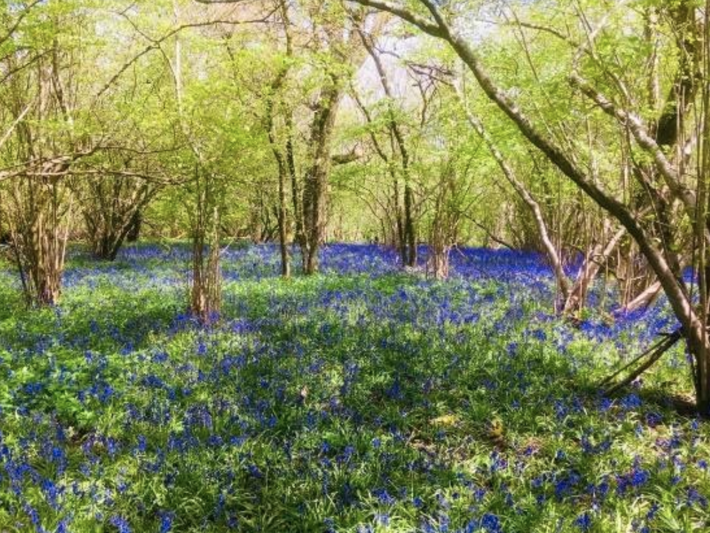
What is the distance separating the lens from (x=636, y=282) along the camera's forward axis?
10906mm

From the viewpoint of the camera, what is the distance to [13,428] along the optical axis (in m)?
5.02

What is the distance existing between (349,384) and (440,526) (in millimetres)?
2647

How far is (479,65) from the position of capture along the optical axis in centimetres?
520

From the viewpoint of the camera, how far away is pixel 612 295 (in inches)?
488

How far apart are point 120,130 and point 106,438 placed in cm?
820

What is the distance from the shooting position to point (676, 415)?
561 centimetres

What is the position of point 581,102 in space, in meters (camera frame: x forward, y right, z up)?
(7.67, 3.05, 2.20)

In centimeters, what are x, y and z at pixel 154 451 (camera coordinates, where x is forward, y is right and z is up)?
(483, -169, -156)

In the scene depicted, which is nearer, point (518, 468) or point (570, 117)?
point (518, 468)

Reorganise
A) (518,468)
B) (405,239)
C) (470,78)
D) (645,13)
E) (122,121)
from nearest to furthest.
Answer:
(518,468), (645,13), (122,121), (470,78), (405,239)

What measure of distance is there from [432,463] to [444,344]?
3.15 m

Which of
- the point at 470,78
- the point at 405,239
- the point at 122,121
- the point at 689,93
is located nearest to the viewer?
the point at 689,93

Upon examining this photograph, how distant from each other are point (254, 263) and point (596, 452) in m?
14.5

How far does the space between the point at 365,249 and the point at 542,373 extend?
65.5 feet

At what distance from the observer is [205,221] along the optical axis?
9.21m

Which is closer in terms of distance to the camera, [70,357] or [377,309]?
[70,357]

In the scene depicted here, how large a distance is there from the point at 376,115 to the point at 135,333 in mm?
10439

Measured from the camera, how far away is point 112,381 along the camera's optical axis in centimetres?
607

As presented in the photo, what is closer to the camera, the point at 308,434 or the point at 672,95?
the point at 308,434

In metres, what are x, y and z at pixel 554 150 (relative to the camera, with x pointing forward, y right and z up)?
(5.30, 1.85, 1.08)

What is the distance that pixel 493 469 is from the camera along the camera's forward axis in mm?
4520

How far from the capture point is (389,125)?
50.9ft
